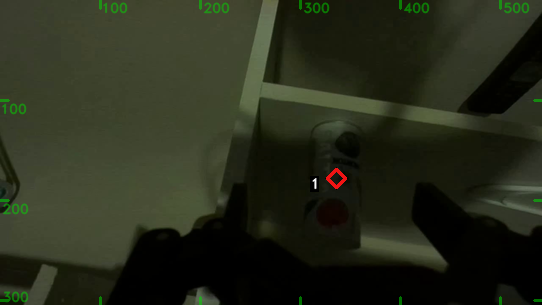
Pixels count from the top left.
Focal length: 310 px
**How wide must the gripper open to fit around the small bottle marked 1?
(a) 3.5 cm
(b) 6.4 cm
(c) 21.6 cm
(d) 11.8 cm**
a

